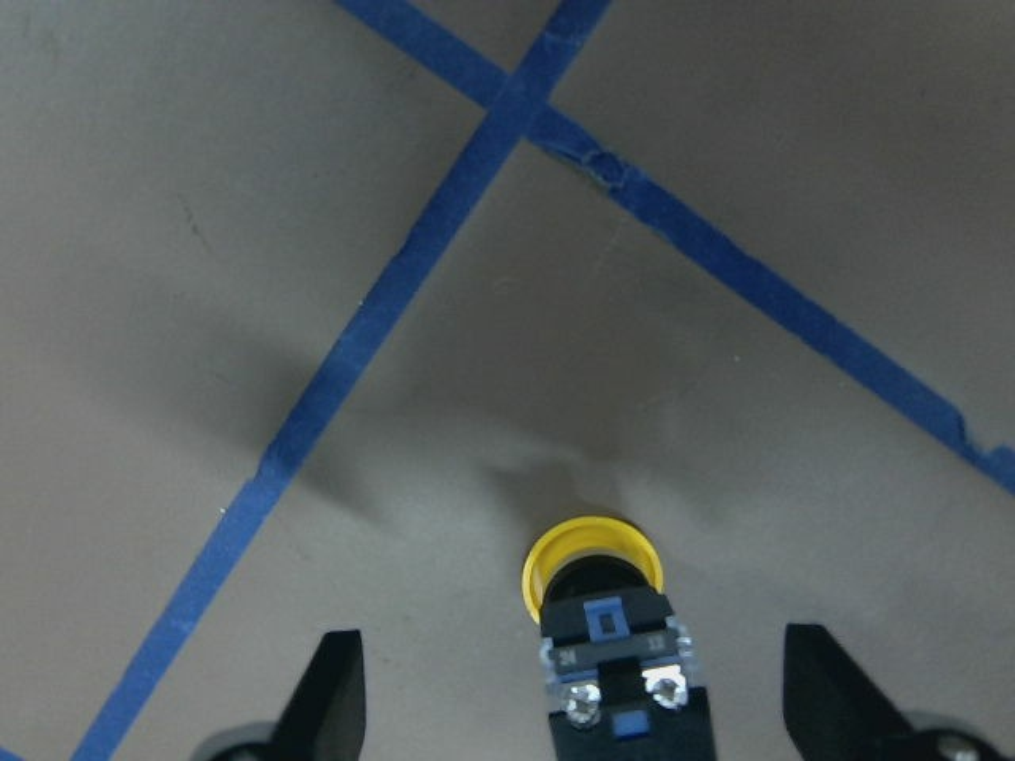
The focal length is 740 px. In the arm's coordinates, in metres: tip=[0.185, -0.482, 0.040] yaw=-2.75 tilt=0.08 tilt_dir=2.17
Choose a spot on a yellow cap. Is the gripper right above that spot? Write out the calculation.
Yellow cap: at (590, 535)
Where the gripper would land: (568, 647)
Offset right in the image ~ 0.010 m
Offset up in the image ~ 0.008 m
Image right, in the arm's axes = (cos(yaw), sin(yaw)) = (cos(-2.75), sin(-2.75)) = (-0.924, -0.382)
Image up, in the arm's axes = (-sin(yaw), cos(yaw)) = (0.382, -0.924)
Move = offset right * image right + offset up * image up = 0.010 * (-0.924, -0.382) + 0.008 * (0.382, -0.924) = (-0.006, -0.011) m
Target = tip + move = (0.185, -0.482) + (-0.006, -0.011) = (0.179, -0.493) m
Distance to move = sqrt((-0.006)**2 + (-0.011)**2) = 0.013 m
Lined up (within 0.02 m)? 0.013 < 0.02, so yes
